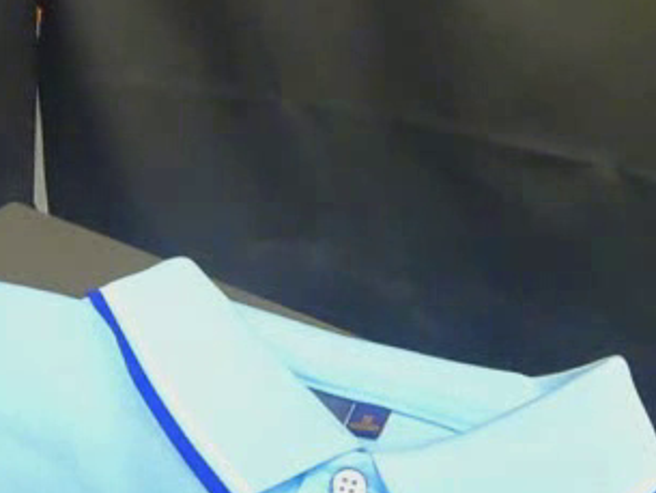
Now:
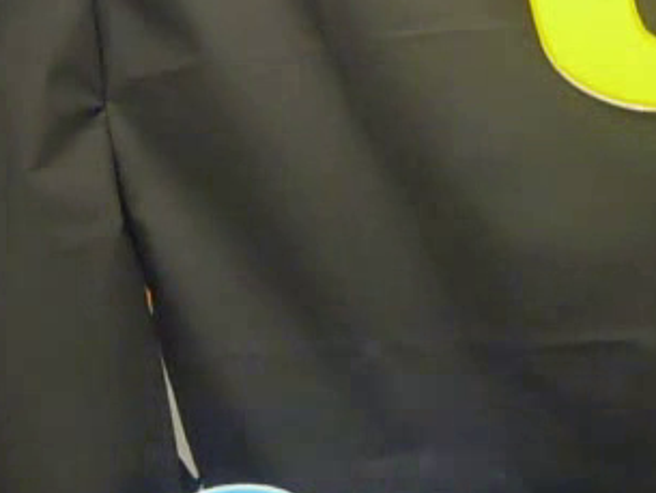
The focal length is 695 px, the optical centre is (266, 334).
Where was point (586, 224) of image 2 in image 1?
[563, 23]
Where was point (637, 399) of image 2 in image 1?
[573, 228]
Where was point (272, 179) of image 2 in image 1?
out of view
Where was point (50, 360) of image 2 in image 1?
out of view
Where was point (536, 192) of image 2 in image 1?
out of view
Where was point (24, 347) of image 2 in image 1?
out of view
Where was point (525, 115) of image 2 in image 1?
out of view
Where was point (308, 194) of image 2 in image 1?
out of view
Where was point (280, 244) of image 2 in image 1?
out of view
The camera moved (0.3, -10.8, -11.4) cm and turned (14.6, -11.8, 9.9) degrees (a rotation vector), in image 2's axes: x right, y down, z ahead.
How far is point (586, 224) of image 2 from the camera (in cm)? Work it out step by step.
In image 1: (563, 23)
Lens distortion: too large to triangulate
Estimated depth ≈ 64.2 cm
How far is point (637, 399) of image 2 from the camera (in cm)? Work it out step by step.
In image 1: (573, 228)
Lens distortion: too large to triangulate
Estimated depth ≈ 68.0 cm
